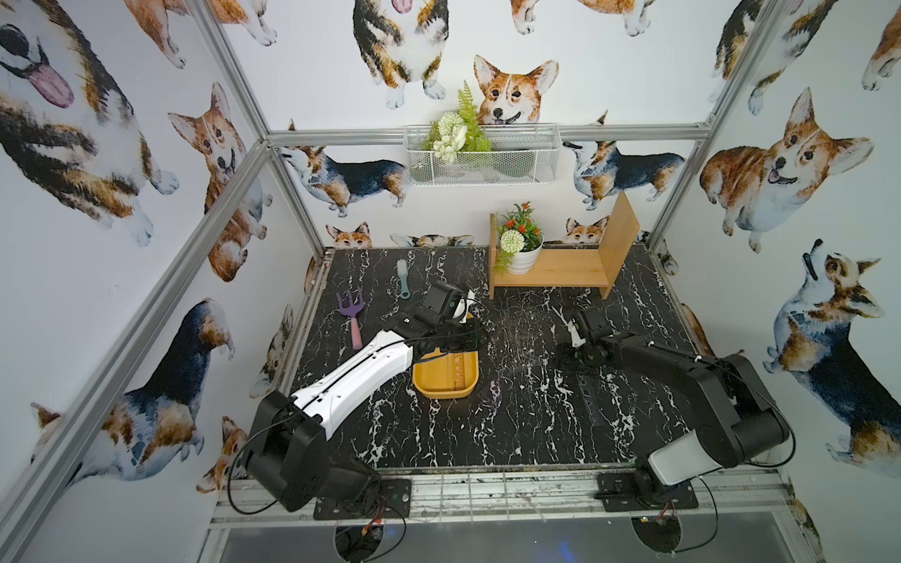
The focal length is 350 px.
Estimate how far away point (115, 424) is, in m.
0.538
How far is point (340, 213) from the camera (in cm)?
115.8
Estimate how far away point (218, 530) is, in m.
0.723
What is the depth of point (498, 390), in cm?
91.3
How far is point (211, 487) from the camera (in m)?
0.742
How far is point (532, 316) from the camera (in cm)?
105.6
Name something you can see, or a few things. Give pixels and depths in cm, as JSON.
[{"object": "wooden shelf", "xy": [555, 267], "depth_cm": 107.9}, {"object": "purple pink garden fork", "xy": [352, 308], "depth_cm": 108.1}, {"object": "teal cleaning brush", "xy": [402, 266], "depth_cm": 117.9}, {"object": "white potted plant", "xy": [523, 261], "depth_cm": 98.8}, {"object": "green fern white flowers", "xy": [454, 133], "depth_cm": 80.2}]
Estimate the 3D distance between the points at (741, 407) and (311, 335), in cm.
100.8
